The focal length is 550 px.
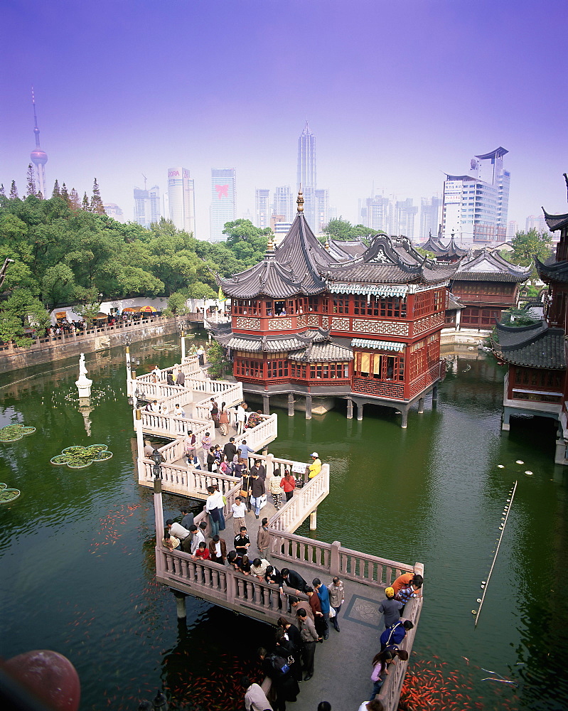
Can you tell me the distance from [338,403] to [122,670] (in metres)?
22.3

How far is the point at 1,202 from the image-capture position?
77000 millimetres

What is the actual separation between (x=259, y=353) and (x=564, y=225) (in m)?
16.9

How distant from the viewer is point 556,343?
2800 centimetres

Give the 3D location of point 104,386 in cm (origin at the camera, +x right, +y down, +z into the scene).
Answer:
(-1291, 222, 3947)

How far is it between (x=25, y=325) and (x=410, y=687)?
1747 inches

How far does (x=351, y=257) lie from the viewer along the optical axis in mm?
44250

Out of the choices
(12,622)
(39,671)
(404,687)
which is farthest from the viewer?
(12,622)

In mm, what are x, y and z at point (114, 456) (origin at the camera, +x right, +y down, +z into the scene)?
(-8207, 4914, 26672)

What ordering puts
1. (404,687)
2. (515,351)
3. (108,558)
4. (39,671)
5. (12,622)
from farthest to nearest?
(515,351), (108,558), (12,622), (404,687), (39,671)

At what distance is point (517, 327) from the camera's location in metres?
31.8

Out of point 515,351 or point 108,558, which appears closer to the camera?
point 108,558

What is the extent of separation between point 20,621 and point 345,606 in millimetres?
9085

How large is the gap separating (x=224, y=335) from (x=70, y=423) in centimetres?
1027

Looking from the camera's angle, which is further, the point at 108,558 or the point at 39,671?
the point at 108,558

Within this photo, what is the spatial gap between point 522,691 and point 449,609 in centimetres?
306

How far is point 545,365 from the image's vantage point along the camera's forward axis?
86.9 feet

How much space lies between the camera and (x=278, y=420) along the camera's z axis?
105ft

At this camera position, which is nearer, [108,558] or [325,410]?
[108,558]

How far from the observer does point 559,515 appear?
69.1ft

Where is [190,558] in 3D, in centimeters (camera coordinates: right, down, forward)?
(-241, 525, 1423)

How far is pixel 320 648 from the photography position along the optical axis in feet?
39.5

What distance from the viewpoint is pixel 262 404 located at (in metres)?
33.0
